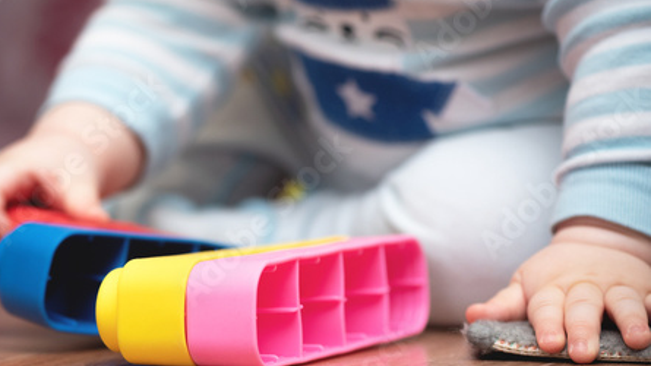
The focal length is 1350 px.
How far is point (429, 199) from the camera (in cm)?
58.9
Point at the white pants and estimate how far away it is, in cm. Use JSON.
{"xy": [417, 199], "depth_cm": 59.3}
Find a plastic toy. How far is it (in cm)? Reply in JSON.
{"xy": [264, 303], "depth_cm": 48.8}
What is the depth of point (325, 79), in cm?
68.7
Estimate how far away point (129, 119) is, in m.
0.670
